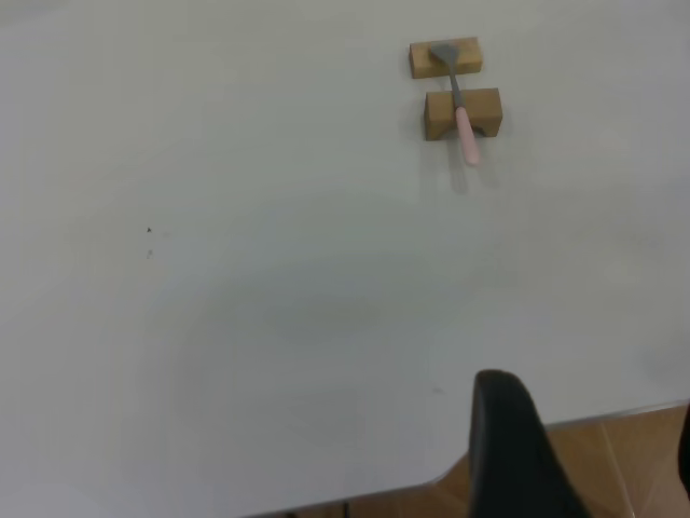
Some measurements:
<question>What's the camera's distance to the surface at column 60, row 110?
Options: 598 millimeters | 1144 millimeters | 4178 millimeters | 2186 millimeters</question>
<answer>598 millimeters</answer>
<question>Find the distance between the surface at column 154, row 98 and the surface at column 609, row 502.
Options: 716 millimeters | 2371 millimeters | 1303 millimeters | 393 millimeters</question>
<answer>1303 millimeters</answer>
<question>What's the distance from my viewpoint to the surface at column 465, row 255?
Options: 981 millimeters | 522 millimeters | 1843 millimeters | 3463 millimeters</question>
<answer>522 millimeters</answer>
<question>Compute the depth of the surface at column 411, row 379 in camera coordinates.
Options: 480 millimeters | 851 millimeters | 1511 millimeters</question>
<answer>480 millimeters</answer>
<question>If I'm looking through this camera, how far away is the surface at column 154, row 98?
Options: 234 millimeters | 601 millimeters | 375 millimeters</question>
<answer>601 millimeters</answer>
